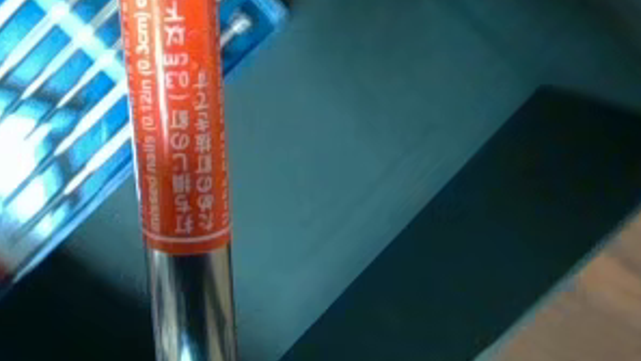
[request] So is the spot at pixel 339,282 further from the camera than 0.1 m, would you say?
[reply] yes
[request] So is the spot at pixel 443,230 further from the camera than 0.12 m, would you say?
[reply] yes
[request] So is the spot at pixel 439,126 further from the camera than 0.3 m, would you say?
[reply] no
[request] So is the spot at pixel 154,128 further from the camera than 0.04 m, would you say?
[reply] yes
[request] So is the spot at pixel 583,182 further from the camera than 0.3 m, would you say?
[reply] no
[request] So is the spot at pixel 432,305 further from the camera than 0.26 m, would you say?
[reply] no
